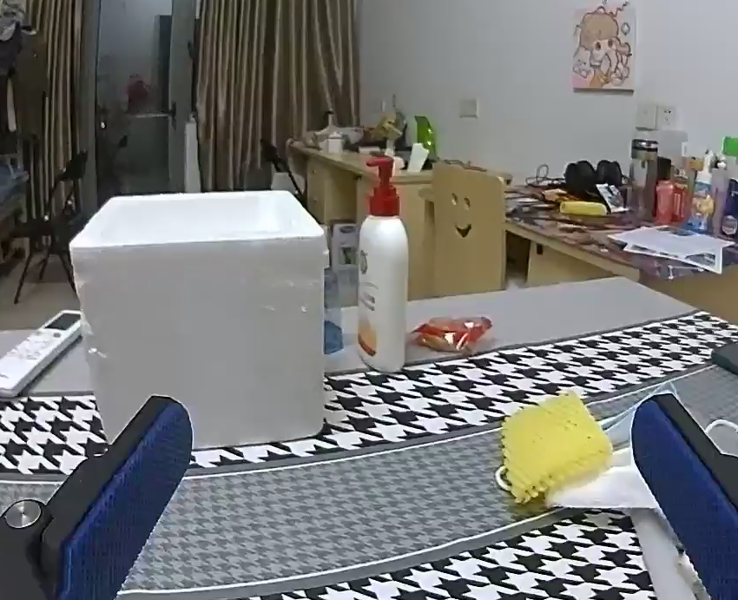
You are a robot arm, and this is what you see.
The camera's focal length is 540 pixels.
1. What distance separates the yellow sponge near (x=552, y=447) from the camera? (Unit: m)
0.328 m
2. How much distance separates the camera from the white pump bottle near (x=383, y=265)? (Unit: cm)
47.3 cm
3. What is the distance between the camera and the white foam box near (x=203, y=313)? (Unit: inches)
13.5 in
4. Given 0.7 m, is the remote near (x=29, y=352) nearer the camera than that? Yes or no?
Yes
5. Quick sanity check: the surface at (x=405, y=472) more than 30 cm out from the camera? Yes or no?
Yes
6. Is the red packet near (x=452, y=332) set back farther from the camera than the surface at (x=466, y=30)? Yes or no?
No
